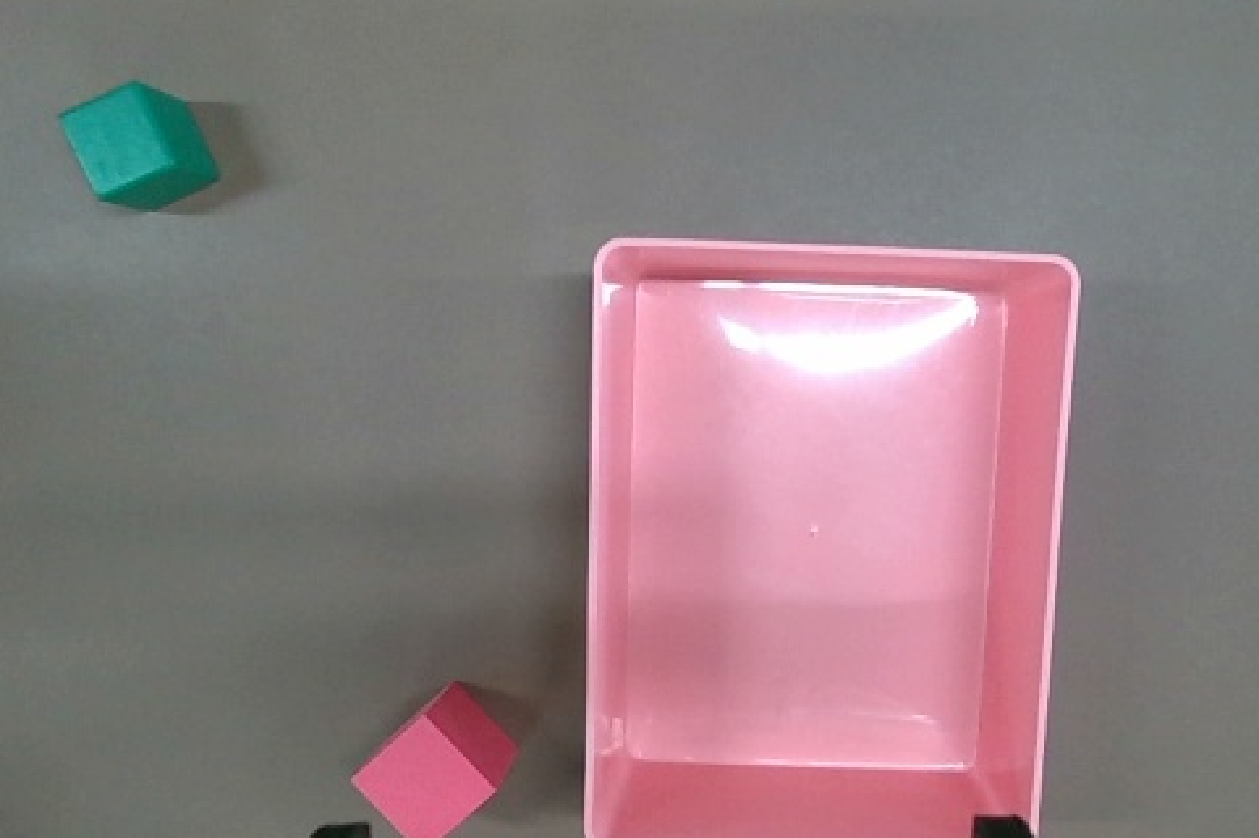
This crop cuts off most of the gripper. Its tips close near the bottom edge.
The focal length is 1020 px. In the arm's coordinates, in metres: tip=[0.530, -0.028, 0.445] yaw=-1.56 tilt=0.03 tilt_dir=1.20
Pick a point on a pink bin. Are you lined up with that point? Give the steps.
Pink bin: at (833, 257)
Spot straight below the gripper: (737, 489)
Error right in the image ≈ 0.052 m
Error up in the image ≈ 0.127 m
Image right, in the arm's axes = (cos(yaw), sin(yaw)) = (cos(-1.56), sin(-1.56)) = (0.011, -1.000)
Image up, in the arm's axes = (-sin(yaw), cos(yaw)) = (1.000, 0.011)
Move = error right * image right + error up * image up = 0.052 * (0.011, -1.000) + 0.127 * (1.000, 0.011) = (0.128, -0.051) m
Goal = tip + move = (0.530, -0.028) + (0.128, -0.051) = (0.658, -0.079) m
Length of the move = sqrt(0.128^2 + (-0.051)^2) = 0.138 m
Lined up (within 0.02 m)? 0.138 >= 0.02, so no
